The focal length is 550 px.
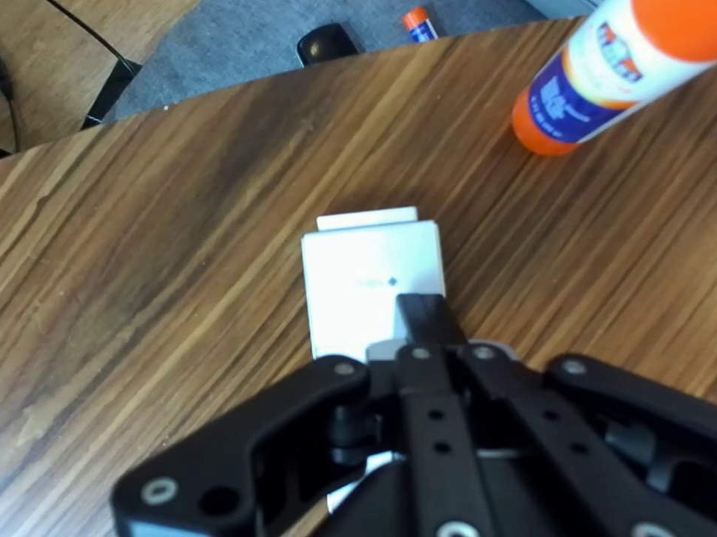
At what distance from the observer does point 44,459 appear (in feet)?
0.61

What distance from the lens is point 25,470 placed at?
186 mm

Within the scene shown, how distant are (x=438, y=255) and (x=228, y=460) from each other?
4.20 inches

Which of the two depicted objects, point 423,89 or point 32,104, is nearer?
point 423,89

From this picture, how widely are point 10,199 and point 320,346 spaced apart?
123mm

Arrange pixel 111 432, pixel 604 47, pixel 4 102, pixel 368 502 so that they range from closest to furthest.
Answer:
pixel 368 502 < pixel 604 47 < pixel 111 432 < pixel 4 102

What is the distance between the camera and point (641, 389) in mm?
116

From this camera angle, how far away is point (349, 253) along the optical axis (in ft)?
0.58

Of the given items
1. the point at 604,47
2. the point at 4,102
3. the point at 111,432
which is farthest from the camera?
the point at 4,102

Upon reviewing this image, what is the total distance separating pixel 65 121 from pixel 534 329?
1.21 meters

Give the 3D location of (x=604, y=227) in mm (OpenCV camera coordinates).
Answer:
(85, -14, 196)

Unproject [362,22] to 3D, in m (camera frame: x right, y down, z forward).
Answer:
(0.004, -0.295, 0.660)

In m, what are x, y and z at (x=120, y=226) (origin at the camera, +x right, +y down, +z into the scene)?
(-0.085, -0.015, 0.190)

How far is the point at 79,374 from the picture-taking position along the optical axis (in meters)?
0.19

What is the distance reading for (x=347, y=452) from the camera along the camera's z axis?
0.403 feet

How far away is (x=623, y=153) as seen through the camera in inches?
7.76

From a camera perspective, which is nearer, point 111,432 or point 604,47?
point 604,47

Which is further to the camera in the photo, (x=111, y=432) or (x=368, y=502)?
(x=111, y=432)

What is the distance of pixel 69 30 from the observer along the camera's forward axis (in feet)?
3.74

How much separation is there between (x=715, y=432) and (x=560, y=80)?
9.6 cm

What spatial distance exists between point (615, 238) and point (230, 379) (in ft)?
0.47

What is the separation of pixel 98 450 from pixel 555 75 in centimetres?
19.0

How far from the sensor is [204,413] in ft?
0.62
